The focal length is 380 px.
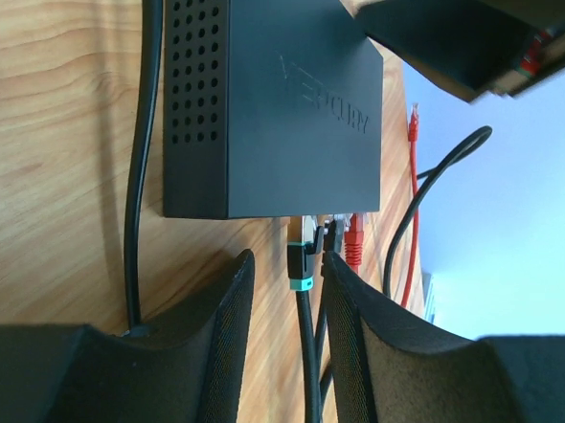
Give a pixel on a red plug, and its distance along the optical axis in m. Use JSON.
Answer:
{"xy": [353, 240], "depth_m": 0.238}

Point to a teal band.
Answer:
(302, 284)

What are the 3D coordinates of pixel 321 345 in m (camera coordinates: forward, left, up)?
(0.213, -0.022, -0.077)

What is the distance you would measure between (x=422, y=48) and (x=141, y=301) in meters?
0.188

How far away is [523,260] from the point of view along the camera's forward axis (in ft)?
1.778

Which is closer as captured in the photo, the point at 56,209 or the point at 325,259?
the point at 56,209

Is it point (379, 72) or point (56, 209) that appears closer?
point (56, 209)

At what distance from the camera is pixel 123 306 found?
0.106 m

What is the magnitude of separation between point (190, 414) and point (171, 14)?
108 millimetres

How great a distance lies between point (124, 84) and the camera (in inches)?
4.09

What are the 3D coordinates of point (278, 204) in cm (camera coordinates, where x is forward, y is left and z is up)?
(12.9, 0.1, 0.2)

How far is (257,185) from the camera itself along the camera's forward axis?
0.386 ft

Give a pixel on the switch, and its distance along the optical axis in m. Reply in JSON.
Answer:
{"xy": [265, 103], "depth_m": 0.120}

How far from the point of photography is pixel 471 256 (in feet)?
1.873

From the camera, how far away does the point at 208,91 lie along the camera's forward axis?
107 millimetres

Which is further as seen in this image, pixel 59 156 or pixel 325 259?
pixel 325 259

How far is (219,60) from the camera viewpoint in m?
0.105

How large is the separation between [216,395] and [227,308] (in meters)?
0.019

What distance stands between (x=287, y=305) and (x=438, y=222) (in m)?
0.433

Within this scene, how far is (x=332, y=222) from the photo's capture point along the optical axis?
21.1 cm
